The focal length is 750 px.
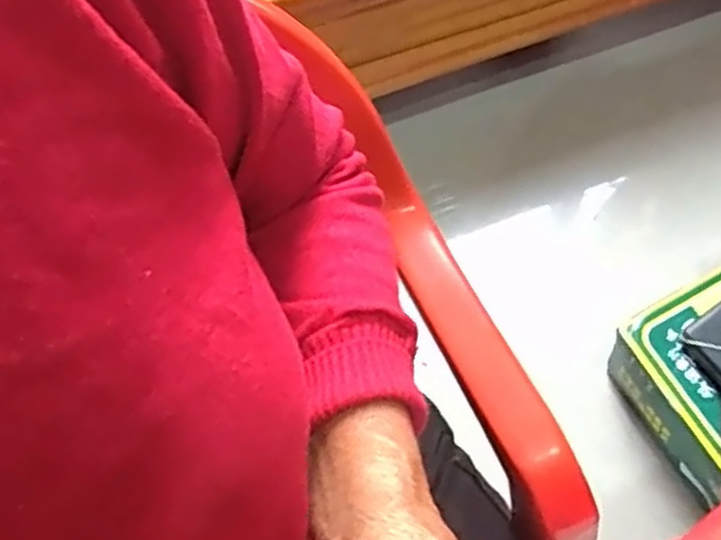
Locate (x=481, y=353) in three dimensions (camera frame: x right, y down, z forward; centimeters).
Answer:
(7.0, 4.5, 42.6)

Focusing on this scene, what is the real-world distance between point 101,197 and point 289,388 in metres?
0.09

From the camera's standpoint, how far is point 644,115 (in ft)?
4.09

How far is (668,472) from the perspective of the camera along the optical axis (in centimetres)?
87.5

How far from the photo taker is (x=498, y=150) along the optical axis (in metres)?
1.32

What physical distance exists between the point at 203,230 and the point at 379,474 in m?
0.11

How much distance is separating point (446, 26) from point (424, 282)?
0.68m

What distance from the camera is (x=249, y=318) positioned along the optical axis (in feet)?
0.83

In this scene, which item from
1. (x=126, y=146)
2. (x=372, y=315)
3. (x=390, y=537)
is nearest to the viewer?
(x=126, y=146)

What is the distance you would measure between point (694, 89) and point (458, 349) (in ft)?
3.28

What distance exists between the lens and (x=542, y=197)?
128.9 centimetres

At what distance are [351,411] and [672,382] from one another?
1.969 ft

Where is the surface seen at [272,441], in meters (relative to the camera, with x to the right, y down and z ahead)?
(-0.025, 0.052, 0.251)

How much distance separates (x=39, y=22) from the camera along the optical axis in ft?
0.63

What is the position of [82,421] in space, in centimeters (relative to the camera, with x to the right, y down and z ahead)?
(-6.5, 3.5, 20.6)

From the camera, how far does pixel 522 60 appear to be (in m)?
1.12

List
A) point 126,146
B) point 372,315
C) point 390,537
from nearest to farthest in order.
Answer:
point 126,146, point 390,537, point 372,315

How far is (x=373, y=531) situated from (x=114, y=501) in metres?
0.09

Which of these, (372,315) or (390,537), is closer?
(390,537)

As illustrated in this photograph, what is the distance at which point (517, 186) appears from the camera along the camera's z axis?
1305 mm

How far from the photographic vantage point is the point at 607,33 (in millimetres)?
1104

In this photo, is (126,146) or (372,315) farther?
(372,315)
